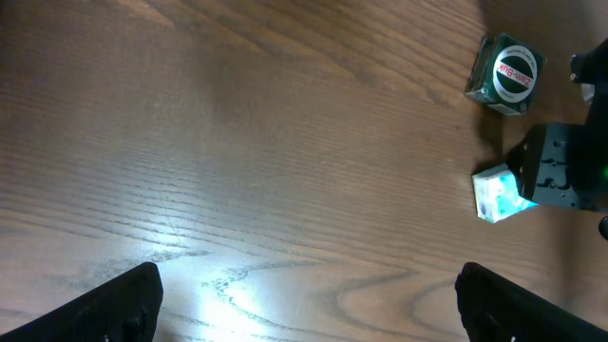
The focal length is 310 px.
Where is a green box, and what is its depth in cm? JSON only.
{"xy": [509, 65], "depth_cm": 30.7}
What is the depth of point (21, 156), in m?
0.23
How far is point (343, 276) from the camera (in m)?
0.32
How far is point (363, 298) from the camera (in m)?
0.33
